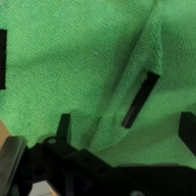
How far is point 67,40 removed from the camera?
159mm

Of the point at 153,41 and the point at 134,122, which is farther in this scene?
the point at 134,122

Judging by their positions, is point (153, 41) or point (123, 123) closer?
point (153, 41)

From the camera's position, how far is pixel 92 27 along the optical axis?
0.505 ft

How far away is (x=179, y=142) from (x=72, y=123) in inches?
3.88

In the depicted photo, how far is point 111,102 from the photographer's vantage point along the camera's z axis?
0.561 ft

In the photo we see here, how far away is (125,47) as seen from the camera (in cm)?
15.9

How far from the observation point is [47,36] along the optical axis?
0.159 meters

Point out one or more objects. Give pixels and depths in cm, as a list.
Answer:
- towel [55, 67]: 16.8 cm

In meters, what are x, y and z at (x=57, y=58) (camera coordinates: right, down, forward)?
(-0.033, -0.033, 0.165)

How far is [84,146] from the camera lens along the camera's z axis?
19.6 cm

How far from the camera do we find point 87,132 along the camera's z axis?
189 millimetres

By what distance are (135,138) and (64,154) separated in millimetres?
102

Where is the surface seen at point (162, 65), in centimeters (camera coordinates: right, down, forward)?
(5.1, -2.5, 15.9)

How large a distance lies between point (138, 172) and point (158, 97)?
3.62 inches

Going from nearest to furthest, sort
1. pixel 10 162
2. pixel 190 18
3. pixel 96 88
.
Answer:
pixel 10 162 < pixel 190 18 < pixel 96 88

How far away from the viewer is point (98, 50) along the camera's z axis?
0.527ft

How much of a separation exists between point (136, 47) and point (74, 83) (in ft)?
0.195
